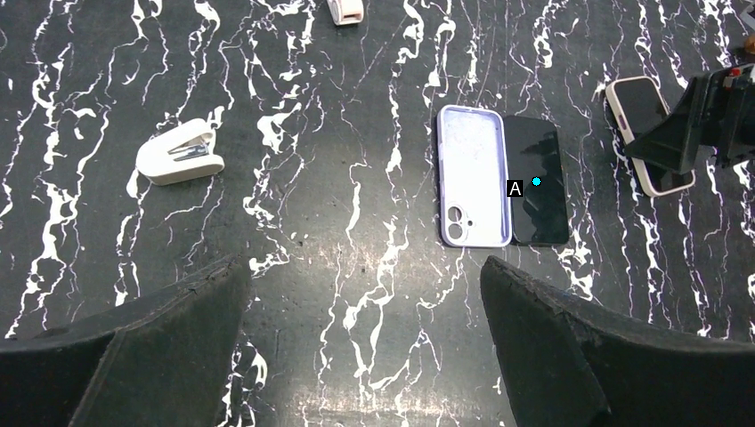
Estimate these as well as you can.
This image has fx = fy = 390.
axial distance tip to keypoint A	21.7 cm
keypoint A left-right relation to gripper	Right
